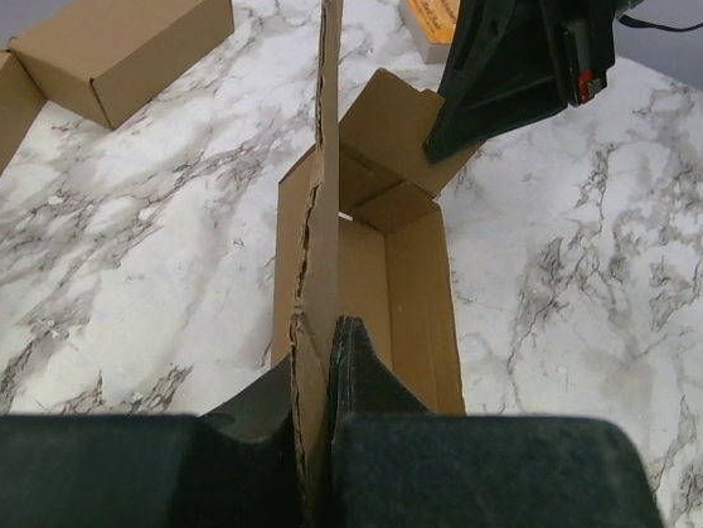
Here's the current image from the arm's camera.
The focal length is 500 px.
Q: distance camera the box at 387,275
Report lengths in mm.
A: Close to 330mm.
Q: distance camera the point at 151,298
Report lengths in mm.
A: Close to 353mm.
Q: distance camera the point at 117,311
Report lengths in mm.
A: Close to 345mm.
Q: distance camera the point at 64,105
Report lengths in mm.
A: Close to 440mm.
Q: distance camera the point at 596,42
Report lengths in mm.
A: Close to 233mm.
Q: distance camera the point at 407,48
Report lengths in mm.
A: Close to 534mm.
